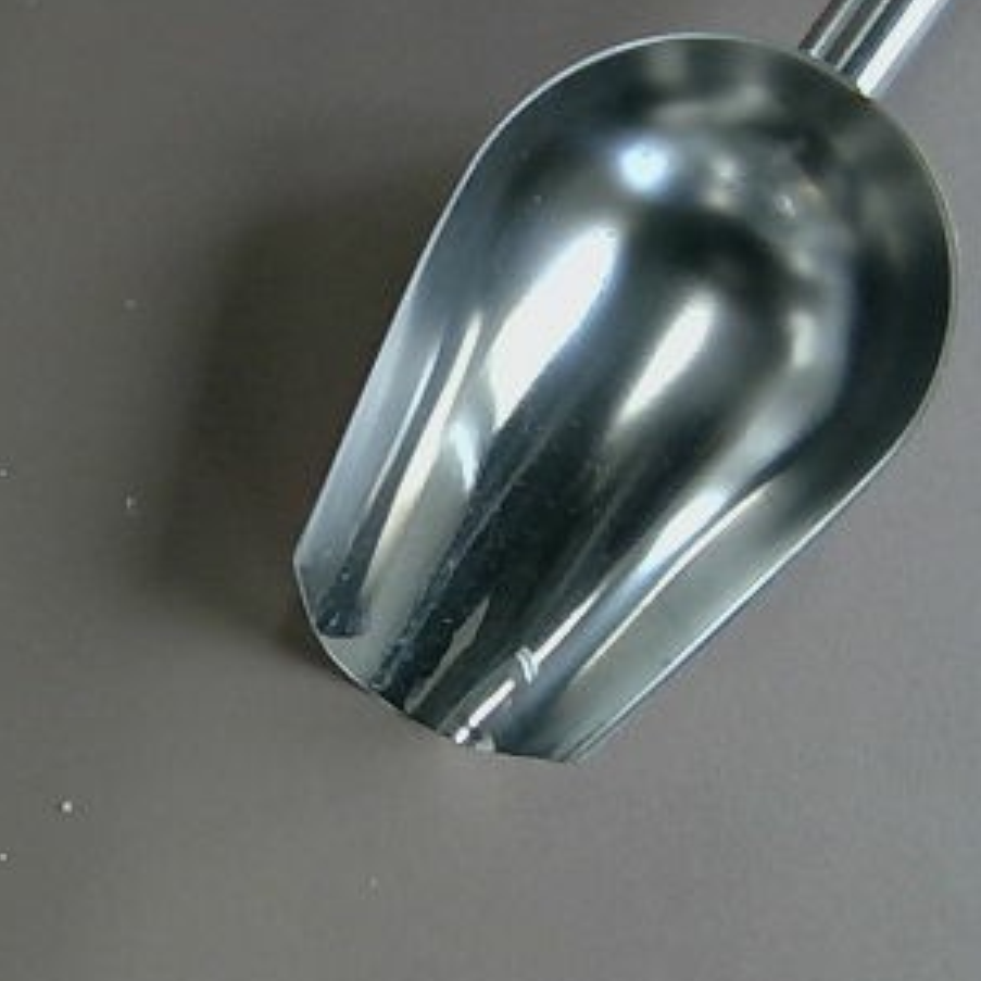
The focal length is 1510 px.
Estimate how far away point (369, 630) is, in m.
0.304
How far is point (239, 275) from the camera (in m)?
0.324
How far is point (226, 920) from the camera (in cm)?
31.2
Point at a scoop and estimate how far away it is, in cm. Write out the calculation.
Position in the image: (666, 337)
Edge pixels: (539, 89), (950, 295)
Span in pixels = √((950 − 539)² + (295 − 89)²) = 460 px
Physical span ≈ 8.7 cm
Depth = focal length × physical span ÷ span in pixels = 1510 × 8.7 ÷ 460 = 28.6 cm
